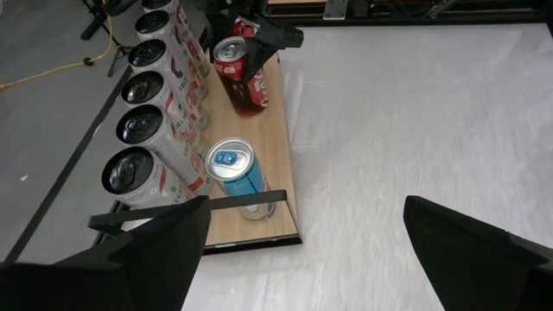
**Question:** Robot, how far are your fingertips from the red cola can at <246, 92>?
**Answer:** 35.6 centimetres

